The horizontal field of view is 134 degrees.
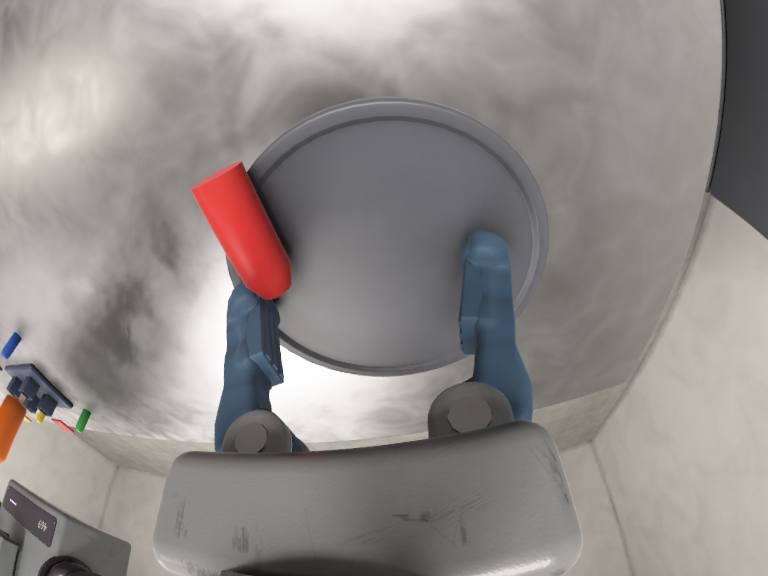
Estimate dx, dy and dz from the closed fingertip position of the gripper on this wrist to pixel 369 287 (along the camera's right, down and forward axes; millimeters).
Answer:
(2, 4, 6)

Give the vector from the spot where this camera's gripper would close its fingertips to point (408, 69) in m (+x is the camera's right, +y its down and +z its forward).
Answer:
(0.021, -0.113, 0.026)

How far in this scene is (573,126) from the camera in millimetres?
166

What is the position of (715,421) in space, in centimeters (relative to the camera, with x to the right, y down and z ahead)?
(190.3, 76.7, 107.4)

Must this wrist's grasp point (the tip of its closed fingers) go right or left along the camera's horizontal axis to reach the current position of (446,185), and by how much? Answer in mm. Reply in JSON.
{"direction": "right", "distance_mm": 28}

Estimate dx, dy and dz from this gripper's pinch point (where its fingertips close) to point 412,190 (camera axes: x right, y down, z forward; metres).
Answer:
(0.017, -0.028, -0.019)

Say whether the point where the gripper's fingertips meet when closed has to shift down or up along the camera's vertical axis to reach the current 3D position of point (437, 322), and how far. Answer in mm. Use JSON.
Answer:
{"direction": "down", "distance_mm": 19}

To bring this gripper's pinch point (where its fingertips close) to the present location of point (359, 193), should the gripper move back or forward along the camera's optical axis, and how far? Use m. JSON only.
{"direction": "back", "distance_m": 0.019}

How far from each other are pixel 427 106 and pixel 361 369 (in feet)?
0.399

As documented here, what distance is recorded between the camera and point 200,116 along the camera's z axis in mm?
155

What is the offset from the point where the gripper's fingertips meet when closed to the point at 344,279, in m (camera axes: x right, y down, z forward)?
(-0.008, 0.001, 0.003)

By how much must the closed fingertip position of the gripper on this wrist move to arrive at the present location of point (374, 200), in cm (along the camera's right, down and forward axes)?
(0.4, -2.5, -1.7)

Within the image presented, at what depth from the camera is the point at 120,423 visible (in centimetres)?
41.0

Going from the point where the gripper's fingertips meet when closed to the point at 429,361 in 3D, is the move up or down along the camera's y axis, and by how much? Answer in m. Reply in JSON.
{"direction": "down", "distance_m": 0.040}

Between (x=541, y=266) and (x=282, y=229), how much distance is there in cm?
10.1

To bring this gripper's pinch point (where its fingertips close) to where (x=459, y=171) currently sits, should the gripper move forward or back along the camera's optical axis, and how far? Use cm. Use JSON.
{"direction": "back", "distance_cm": 2.3}

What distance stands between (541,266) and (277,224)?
0.103m

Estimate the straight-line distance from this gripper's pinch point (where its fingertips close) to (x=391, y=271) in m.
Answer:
0.011

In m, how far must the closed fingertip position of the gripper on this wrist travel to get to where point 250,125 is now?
0.121

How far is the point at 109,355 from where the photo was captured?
0.291m
